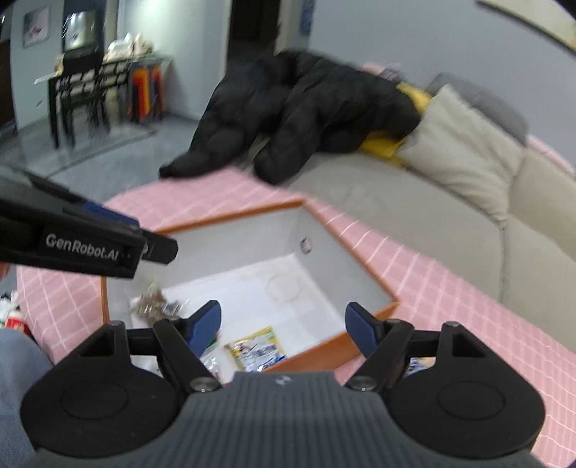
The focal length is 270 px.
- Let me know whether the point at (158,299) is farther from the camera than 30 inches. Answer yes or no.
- No
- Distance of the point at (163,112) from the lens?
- 90 inches
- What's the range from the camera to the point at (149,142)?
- 72 inches
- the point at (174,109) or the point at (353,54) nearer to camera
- The point at (353,54)
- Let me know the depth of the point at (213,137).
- 26 inches
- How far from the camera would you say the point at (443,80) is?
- 34 inches
